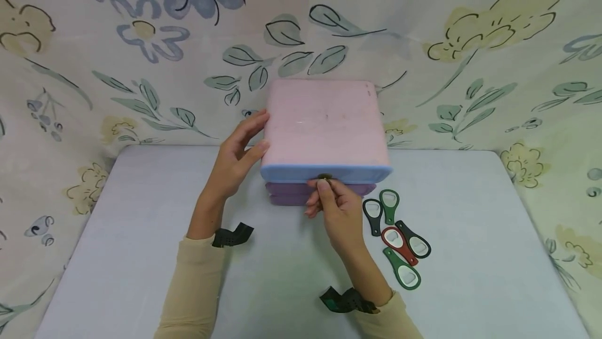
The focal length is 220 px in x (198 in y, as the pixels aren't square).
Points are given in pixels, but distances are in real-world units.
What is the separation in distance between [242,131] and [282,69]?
0.138 metres

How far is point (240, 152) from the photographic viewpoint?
353 millimetres

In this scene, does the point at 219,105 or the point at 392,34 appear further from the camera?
the point at 219,105

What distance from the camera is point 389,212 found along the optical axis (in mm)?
507

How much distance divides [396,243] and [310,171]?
0.296 meters

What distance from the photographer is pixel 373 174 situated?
0.340m

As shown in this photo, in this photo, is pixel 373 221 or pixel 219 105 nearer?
pixel 219 105

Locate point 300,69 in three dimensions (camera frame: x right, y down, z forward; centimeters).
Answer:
(-0.1, -18.8, 37.4)

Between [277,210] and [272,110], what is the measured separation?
0.256m

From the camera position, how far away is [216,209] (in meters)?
0.347

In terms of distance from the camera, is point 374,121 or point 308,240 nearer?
point 374,121

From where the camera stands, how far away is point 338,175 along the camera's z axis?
13.43 inches

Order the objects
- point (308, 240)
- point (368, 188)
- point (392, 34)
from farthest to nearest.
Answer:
point (308, 240) > point (368, 188) > point (392, 34)

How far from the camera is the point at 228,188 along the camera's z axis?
331 mm

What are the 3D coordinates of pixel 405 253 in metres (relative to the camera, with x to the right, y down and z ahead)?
(0.220, 0.197, 0.466)

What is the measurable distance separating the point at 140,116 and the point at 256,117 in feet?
0.947

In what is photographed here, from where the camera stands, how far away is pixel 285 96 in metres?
0.380

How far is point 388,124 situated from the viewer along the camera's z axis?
1.538 ft

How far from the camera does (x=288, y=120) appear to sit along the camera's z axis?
35.5 cm

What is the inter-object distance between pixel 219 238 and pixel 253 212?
0.146 metres

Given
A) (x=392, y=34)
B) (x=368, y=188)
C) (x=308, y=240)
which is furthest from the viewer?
(x=308, y=240)

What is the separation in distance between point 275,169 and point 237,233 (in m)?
0.140

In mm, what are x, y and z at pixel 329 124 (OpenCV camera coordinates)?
(44, -79, 347)
